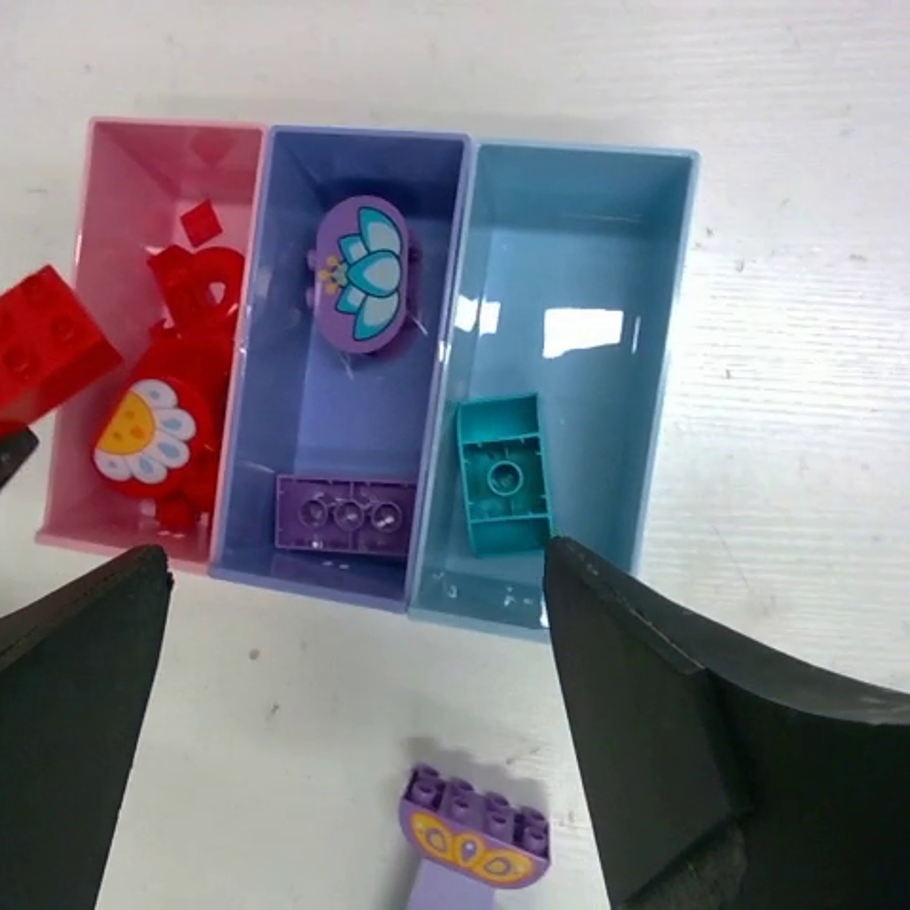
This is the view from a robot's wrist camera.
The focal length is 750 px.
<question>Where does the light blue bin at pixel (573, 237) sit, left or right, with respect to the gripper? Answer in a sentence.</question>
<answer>Pretty sure it's right.</answer>
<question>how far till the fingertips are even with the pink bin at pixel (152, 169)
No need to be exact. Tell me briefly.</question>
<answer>Close to 9 in.</answer>
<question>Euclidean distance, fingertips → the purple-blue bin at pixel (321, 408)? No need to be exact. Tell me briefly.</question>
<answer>Close to 8 in.</answer>
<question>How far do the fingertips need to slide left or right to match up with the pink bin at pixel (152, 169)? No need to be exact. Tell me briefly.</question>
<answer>Best guess: 4 in to the left.</answer>
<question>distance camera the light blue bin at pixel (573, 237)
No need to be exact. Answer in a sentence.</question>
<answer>I'd say 12 in.</answer>
